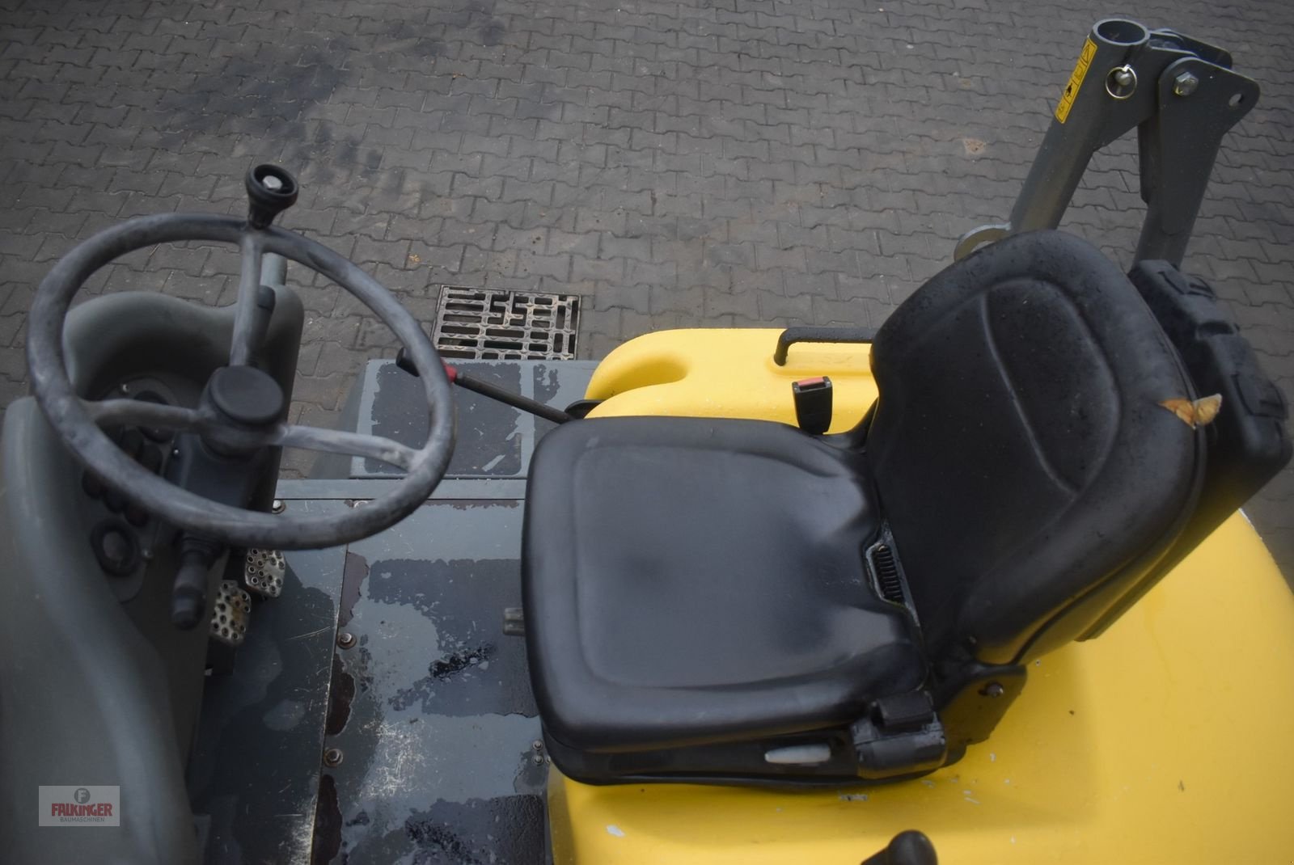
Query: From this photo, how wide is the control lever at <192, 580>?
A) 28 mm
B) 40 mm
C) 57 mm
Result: A) 28 mm
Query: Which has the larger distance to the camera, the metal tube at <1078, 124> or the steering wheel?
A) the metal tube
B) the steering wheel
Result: A) the metal tube
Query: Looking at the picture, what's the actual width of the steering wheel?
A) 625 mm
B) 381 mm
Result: B) 381 mm
